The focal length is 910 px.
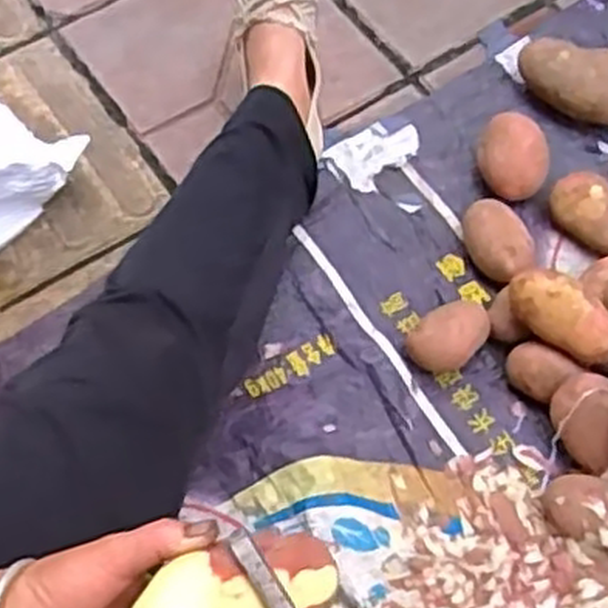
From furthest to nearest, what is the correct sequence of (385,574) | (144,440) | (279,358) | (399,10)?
(399,10), (279,358), (385,574), (144,440)

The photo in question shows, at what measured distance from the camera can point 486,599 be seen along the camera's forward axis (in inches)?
30.12

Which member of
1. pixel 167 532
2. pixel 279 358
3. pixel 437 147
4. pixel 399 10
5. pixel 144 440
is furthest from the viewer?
pixel 399 10

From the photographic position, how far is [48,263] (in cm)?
93.9

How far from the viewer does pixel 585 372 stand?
800 millimetres

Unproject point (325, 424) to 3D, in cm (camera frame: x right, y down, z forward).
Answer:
(2.0, 11.3, 84.4)

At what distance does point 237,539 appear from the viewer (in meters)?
0.440

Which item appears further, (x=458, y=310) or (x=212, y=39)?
(x=212, y=39)

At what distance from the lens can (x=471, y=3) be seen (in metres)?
1.082

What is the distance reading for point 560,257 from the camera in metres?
0.934

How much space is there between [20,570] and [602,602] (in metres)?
0.506

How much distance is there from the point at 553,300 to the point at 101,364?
0.409 meters

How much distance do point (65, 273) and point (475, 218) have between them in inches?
16.49

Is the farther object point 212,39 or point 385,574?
point 212,39

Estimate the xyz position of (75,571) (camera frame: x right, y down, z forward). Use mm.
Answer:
(-115, 134, 456)

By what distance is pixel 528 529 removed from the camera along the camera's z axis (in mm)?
791

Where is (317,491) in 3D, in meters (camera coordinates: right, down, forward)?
(0.012, 0.166, 0.802)

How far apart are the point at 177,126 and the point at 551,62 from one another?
41.5 cm

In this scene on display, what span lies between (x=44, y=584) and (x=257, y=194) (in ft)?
1.489

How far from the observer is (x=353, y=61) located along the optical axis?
3.479 ft

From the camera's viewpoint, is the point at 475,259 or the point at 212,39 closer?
the point at 475,259

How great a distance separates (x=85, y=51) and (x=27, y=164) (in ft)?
0.812

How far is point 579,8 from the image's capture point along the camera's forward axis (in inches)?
42.35
